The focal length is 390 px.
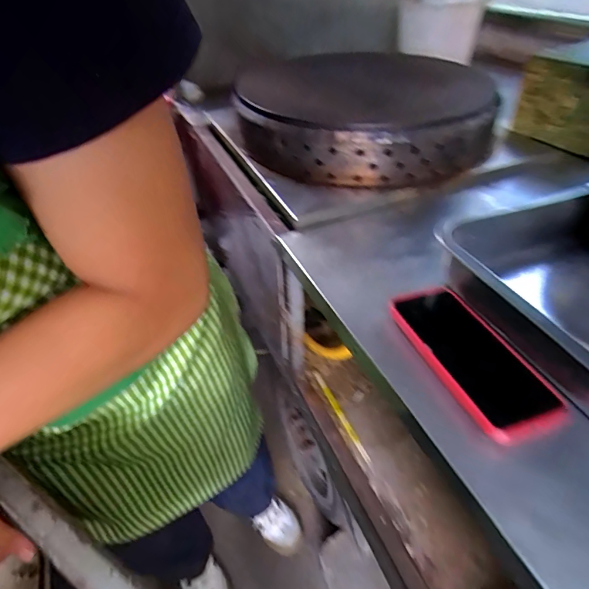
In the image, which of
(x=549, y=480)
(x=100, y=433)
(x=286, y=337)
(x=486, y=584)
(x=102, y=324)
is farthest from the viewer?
(x=286, y=337)

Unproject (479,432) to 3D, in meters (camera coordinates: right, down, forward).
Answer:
(0.150, 0.112, 0.312)

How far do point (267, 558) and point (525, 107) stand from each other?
112.0cm

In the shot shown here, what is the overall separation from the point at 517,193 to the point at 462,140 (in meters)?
0.132

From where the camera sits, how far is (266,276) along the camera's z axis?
0.639 metres

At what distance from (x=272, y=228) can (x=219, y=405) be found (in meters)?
0.257

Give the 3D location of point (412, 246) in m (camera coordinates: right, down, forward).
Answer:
(0.149, -0.061, 0.488)

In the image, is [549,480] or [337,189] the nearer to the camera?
[549,480]

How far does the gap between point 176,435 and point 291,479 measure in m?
0.690

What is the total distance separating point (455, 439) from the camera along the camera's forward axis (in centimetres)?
30.7

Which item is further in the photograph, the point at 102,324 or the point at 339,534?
the point at 339,534

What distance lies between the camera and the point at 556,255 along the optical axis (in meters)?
0.475

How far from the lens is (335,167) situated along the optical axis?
0.573 meters

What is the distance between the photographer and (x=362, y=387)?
711mm

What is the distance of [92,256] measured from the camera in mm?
190

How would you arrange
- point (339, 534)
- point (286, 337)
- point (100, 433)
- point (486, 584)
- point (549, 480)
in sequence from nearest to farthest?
point (549, 480) < point (100, 433) < point (486, 584) < point (286, 337) < point (339, 534)

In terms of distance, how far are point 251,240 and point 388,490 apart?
0.444 m

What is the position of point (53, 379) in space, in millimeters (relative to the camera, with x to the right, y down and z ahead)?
(-127, 45, 204)

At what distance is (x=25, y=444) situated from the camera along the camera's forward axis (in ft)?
1.319

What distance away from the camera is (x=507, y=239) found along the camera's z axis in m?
0.447

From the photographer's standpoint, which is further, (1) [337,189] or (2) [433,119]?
(1) [337,189]

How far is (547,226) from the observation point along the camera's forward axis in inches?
17.74

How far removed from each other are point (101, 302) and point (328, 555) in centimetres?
88.9
